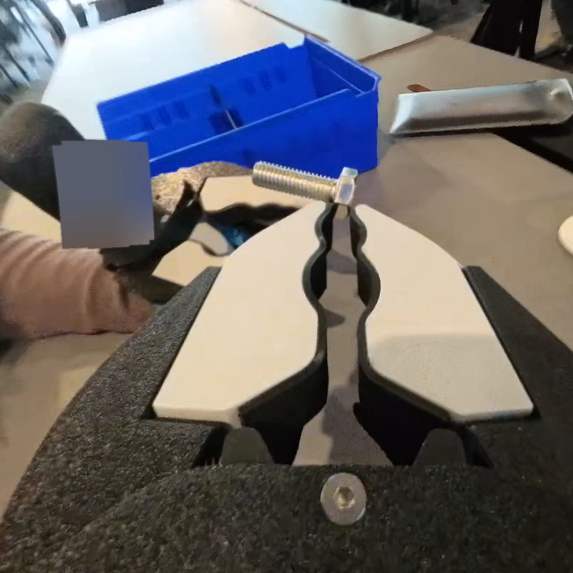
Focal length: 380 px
Operator: The surface at (548,367) is how far from the camera?
Robot: Looks like 0.065 metres.
Operator: What's the range from the camera to the surface at (49,29)?
Robot: The surface at (49,29) sits about 4.588 metres away.
Operator: Please determine whether the surface at (371,138) is closer to the camera than the surface at (452,84). (Y/N)
Robot: Y.
